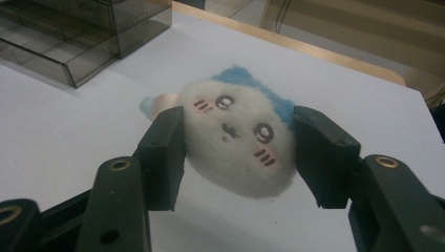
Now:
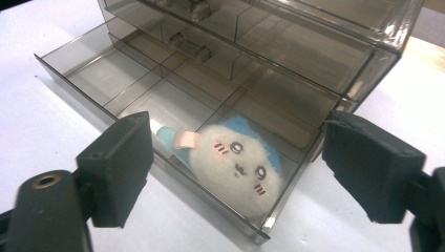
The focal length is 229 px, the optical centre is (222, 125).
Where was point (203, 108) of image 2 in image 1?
[53, 39]
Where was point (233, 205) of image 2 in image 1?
[49, 58]
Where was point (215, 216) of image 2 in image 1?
[49, 80]
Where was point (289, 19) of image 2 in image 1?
out of view
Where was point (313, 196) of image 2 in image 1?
[117, 71]
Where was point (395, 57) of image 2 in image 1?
out of view
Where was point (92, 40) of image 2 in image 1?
out of view
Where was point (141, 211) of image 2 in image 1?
out of view
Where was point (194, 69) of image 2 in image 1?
[49, 21]
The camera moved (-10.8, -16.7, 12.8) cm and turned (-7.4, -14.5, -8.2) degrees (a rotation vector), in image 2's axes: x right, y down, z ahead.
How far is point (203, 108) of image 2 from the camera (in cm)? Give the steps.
Match in image 1: (53, 39)
Lens distortion: small
Without the rotation = (53, 39) rotated by (7.4, 14.5, 8.2) degrees = (137, -1)
Parallax in y = -1 − 108 = -109 px
Pixels from centre = -1 − 125 = -126 px
Depth = (focal length × move down − pixels from centre × move ahead) / parallax = (229 × (-16.7) − (-126) × 12.8) / (-109) = (-3824.3 − (-1612.8)) / (-109) = -2211.5 / (-109) = 20.3 cm
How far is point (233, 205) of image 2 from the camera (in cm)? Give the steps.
Match in image 1: (49, 58)
Lens distortion: small
Without the rotation = (49, 58) rotated by (7.4, 14.5, 8.2) degrees = (132, 18)
Parallax in y = 18 − 205 = -187 px
Pixels from centre = 18 − 125 = -107 px
Depth = (focal length × move down − pixels from centre × move ahead) / parallax = (229 × (-16.7) − (-107) × 12.8) / (-187) = (-3824.3 − (-1369.6)) / (-187) = -2454.7 / (-187) = 13.1 cm
